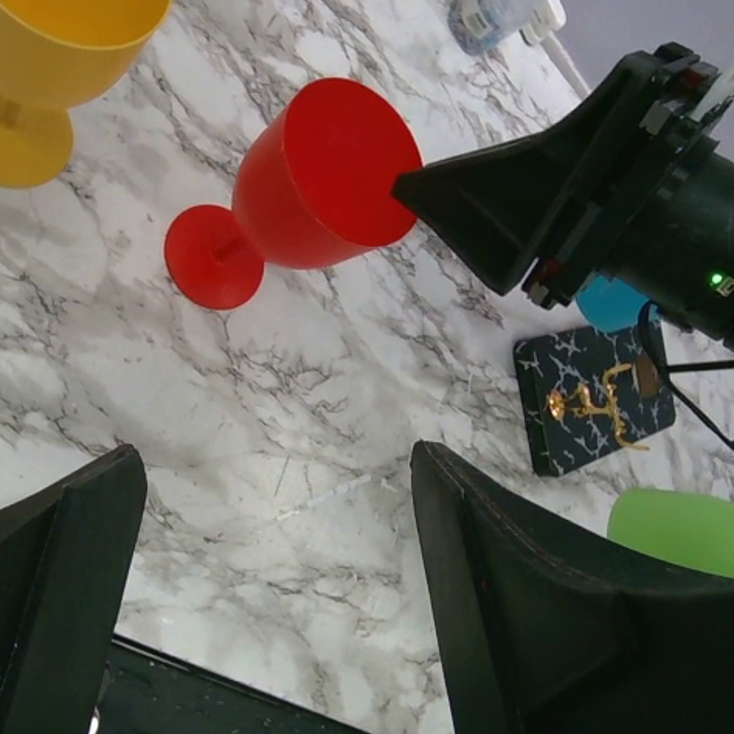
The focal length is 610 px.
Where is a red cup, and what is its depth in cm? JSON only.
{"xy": [312, 204], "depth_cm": 27.2}
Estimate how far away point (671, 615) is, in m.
0.05
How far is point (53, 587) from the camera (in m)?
0.09
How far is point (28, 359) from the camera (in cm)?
35.4
